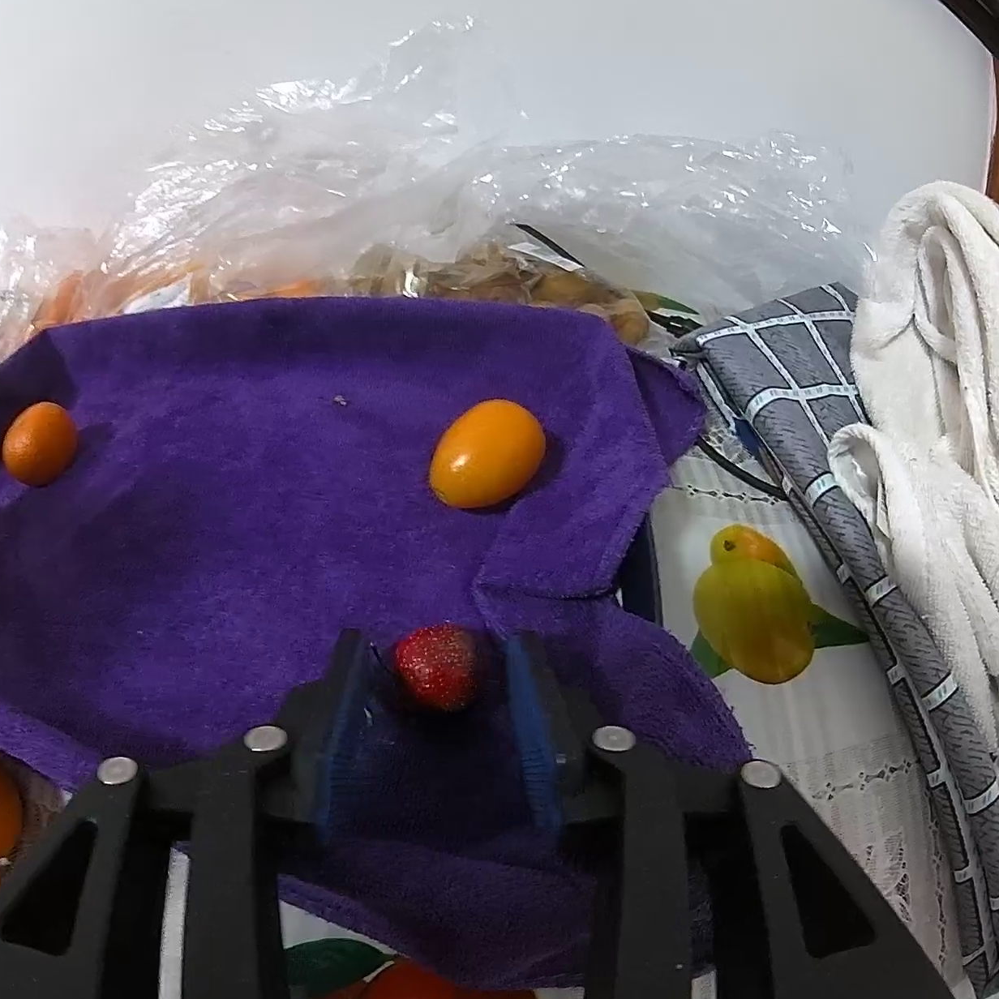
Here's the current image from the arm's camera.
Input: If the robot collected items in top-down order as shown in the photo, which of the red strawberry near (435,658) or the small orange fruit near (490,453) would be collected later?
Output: The red strawberry.
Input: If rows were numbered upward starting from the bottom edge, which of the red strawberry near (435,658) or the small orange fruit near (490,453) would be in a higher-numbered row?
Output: The small orange fruit.
